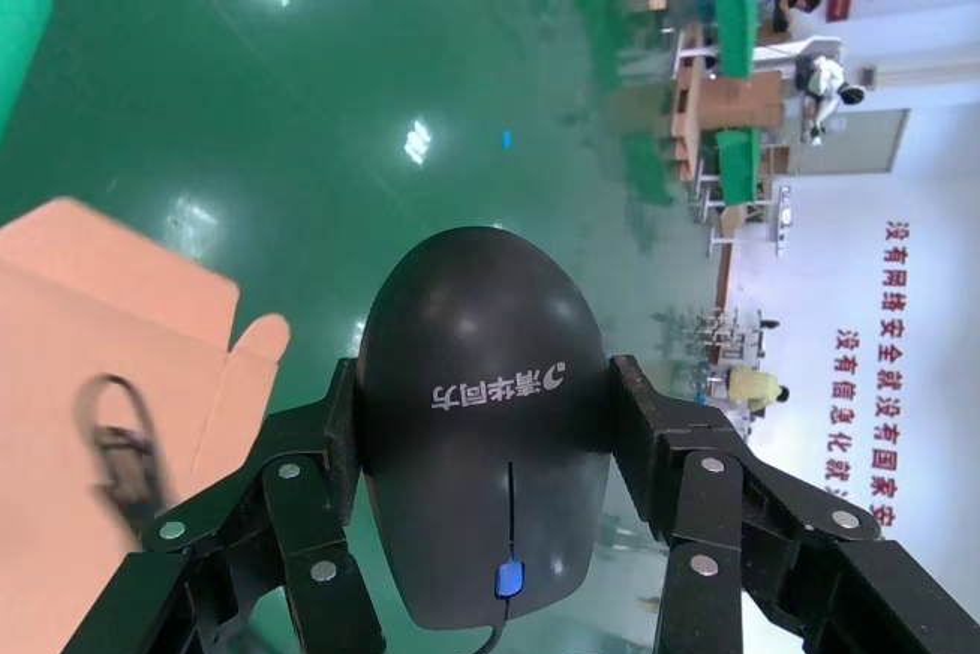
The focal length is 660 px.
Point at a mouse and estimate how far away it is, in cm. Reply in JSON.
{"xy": [481, 452], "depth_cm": 13.4}
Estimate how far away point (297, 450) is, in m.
0.12
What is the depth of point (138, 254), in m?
0.39
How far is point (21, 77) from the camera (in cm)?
40.0
